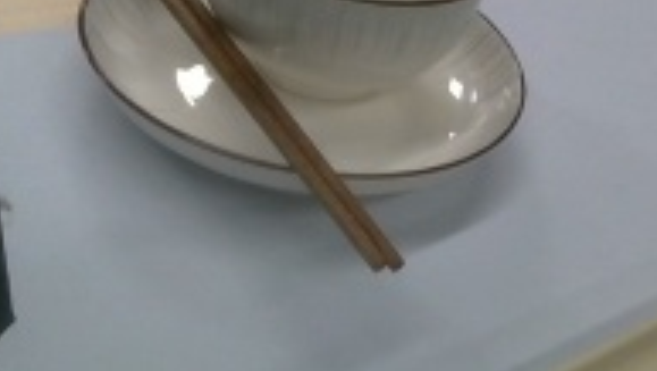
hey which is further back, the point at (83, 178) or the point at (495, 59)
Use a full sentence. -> Of the point at (83, 178) and the point at (495, 59), the one with the larger depth is the point at (495, 59).
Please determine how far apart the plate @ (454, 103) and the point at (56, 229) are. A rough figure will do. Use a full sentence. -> The 3D distance between the plate @ (454, 103) and the point at (56, 229) comes to 166 mm.
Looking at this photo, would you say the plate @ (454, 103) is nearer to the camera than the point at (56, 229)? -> no
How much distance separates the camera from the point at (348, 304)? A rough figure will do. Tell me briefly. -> The depth at the point at (348, 304) is 239 mm.
